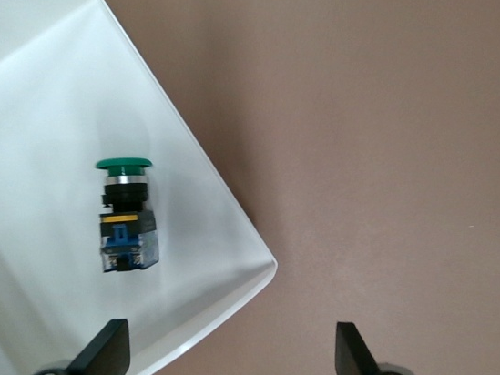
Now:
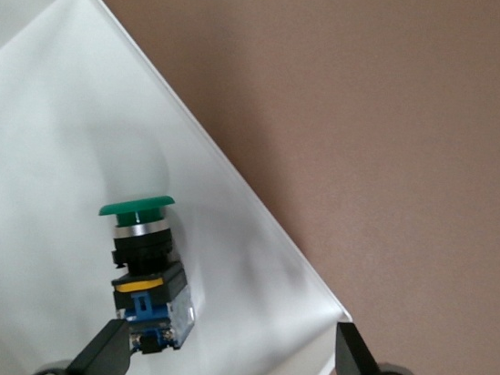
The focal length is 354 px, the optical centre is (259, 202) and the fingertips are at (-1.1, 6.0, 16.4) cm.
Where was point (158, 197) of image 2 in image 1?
[140, 158]
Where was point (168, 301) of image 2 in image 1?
[139, 233]
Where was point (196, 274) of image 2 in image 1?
[163, 223]
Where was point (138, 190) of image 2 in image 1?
[126, 155]
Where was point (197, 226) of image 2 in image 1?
[168, 187]
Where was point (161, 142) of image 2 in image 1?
[147, 121]
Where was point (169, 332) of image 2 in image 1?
[138, 257]
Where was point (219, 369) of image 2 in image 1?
[175, 296]
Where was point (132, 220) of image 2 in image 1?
[119, 172]
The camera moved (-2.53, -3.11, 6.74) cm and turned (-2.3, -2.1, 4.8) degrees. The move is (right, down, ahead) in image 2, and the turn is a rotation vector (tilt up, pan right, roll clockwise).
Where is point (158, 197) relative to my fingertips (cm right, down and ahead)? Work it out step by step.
Same point in image 1: (140, 158)
Lens distortion: small
Without the rotation = (140, 158) rotated by (2.3, 2.1, -4.8) degrees = (150, 154)
Disparity in y = 154 - 197 = -43 px
Pixels from centre = 154 - 202 = -48 px
Depth = (focal length · move down - pixels from centre · move ahead) / disparity = (354 · (-3.11) - (-48) · 6.74) / (-43) = (-1100.94 - (-323.52)) / (-43) = -777.42 / (-43) = 18.1 cm
Right of the camera = (x - centre x) · depth / focal length = (158 - 259) · 18.1 / 354 = -5.2 cm
Down from the camera = (y - centre y) · depth / focal length = (197 - 202) · 18.1 / 354 = -0.3 cm
From the fingertips = (right, down, depth) - fingertips = (-5.2, -0.3, 18.1) - (-1.1, 6.0, 16.4) = (-4.1, -6.3, 1.7) cm
Between the fingers? no
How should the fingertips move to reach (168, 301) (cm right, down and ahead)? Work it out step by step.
Same point in image 1: (139, 233)
Lens distortion: small
Without the rotation = (139, 233) rotated by (2.3, 2.1, -4.8) degrees = (156, 228)
Disparity in y = 228 - 301 = -73 px
Pixels from centre = 228 - 202 = 26 px
Depth = (focal length · move down - pixels from centre · move ahead) / disparity = (354 · (-3.11) - 26 · 6.74) / (-73) = (-1100.94 - 175.24) / (-73) = -1276.18 / (-73) = 17.5 cm
Right of the camera = (x - centre x) · depth / focal length = (168 - 259) · 17.5 / 354 = -4.5 cm
Down from the camera = (y - centre y) · depth / focal length = (301 - 202) · 17.5 / 354 = 4.9 cm
From the fingertips = (right, down, depth) - fingertips = (-4.5, 4.9, 17.5) - (-1.1, 6.0, 16.4) = (-3.4, -1.1, 1.1) cm
Between the fingers? maybe
